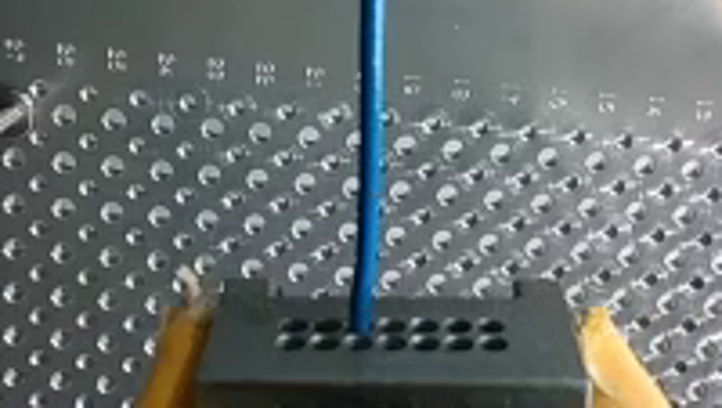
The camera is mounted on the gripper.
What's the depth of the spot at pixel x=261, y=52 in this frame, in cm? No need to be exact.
44 cm
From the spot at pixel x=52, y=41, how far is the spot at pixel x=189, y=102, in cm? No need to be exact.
6 cm
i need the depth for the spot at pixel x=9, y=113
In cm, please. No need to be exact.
43 cm
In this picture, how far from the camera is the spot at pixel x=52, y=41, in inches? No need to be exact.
17 in
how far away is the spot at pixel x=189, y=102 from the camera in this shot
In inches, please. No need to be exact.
17 in
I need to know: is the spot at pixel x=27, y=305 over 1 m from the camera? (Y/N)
N
